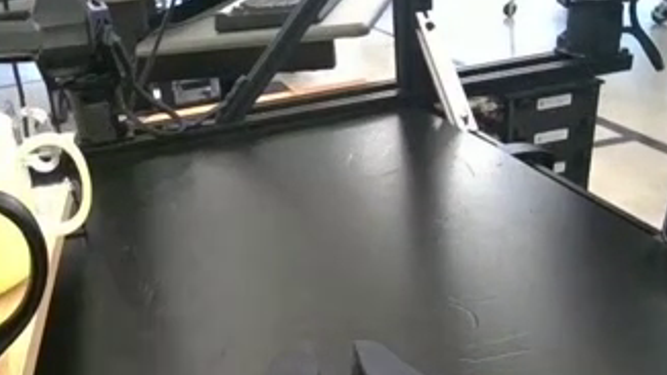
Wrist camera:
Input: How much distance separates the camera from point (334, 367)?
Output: roughly 0.360 m
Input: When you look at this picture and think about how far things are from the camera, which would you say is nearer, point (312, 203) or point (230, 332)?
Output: point (230, 332)
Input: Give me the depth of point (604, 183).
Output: roughly 2.650 m
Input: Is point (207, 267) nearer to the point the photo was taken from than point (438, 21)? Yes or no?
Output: yes
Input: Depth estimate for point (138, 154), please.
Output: roughly 0.738 m
